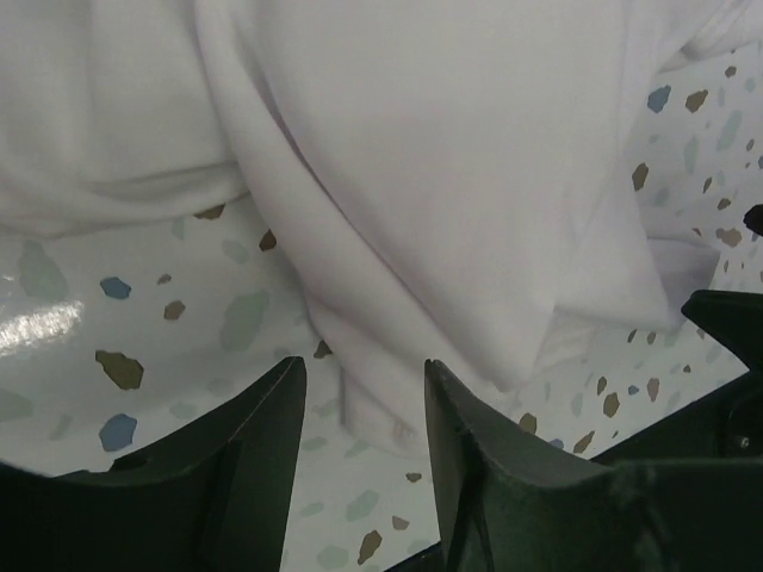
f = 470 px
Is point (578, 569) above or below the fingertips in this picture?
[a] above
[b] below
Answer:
[b] below
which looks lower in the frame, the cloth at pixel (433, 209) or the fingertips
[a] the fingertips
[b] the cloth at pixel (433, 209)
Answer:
[a] the fingertips
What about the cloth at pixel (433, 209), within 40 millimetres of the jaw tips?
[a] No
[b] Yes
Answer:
[a] No
